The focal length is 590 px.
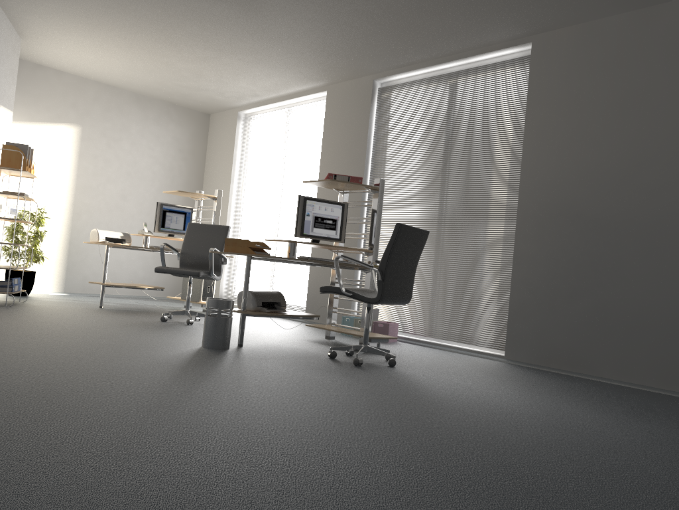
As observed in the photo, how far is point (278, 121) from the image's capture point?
26.9 feet

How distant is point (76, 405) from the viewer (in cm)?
243

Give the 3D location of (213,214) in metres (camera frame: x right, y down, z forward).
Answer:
(-1.61, -0.51, 7.49)

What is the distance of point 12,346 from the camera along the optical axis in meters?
3.67

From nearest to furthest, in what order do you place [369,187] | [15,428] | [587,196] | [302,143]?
[15,428] < [587,196] < [369,187] < [302,143]

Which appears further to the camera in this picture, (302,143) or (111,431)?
(302,143)

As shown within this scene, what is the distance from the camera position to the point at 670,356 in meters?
4.33

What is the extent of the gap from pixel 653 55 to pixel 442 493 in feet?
13.8

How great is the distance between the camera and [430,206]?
243 inches

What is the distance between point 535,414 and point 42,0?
5726 mm

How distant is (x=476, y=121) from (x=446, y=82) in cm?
62

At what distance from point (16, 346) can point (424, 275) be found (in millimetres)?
3817

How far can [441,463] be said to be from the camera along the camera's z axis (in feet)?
6.97

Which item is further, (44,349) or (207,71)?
(207,71)

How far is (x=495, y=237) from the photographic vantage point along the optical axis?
18.2ft

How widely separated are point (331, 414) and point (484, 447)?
705 mm

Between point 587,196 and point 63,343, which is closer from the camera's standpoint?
point 63,343

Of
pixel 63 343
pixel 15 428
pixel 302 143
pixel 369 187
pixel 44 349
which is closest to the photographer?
pixel 15 428

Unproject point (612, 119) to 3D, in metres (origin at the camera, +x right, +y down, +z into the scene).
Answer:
(2.23, -1.11, 4.80)

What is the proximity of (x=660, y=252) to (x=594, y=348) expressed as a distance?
904mm

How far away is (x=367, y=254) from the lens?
17.9ft

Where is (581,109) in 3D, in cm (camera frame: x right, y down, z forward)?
(205, -124, 500)

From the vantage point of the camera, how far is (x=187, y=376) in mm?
3246
